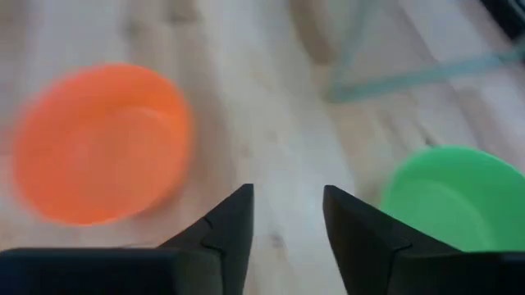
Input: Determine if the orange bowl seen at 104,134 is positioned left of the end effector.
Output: yep
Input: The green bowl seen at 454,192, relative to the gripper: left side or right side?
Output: right
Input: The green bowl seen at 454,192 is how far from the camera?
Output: approx. 0.198 meters
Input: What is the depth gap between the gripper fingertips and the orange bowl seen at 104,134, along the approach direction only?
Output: approx. 0.118 meters
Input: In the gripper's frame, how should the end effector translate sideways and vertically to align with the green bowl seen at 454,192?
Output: right: 0.132 meters, down: 0.044 meters
